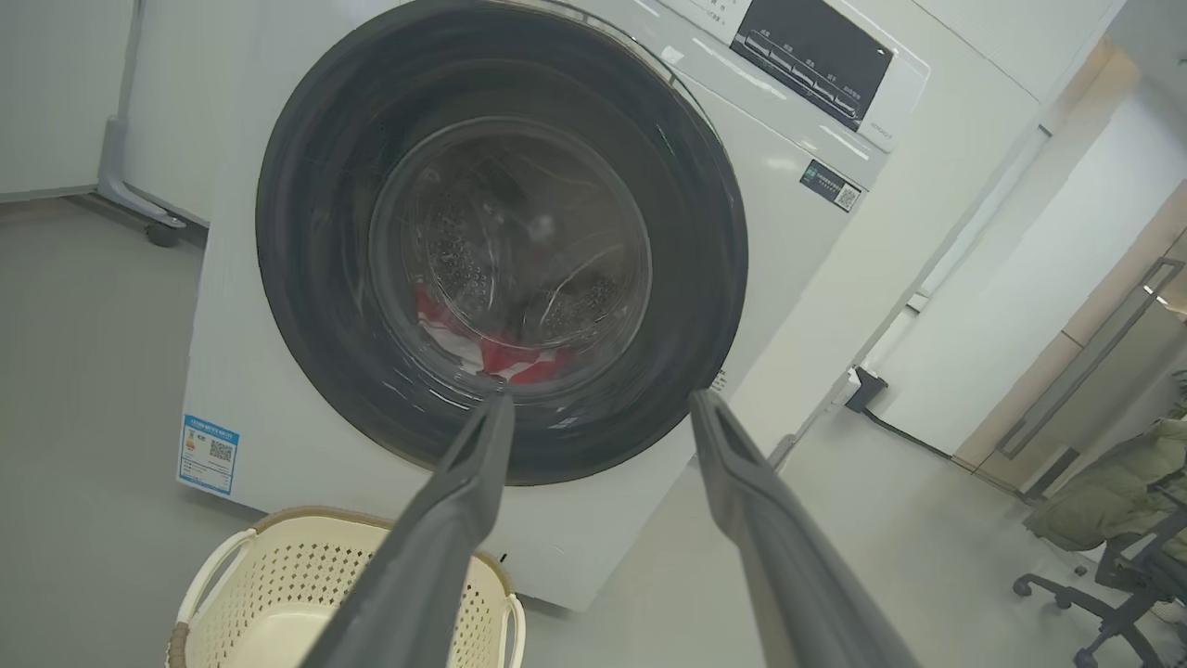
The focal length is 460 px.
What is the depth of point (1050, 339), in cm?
262.7
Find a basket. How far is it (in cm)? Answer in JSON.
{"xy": [299, 558], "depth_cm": 45.9}
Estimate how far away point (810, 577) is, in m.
0.062
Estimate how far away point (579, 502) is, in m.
0.546
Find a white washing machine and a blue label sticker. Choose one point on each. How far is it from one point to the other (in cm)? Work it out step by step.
White washing machine: pixel (545, 184), depth ≈ 46.1 cm
Blue label sticker: pixel (208, 442), depth ≈ 49.8 cm
Offset in the image plane ≈ 47.1 cm
Depth offset = 49.8 - 46.1 = 3.7 cm
Total distance = √(offset in the image plane² + depth offset²) = √(47.1² + 3.7²) = 47.2 cm
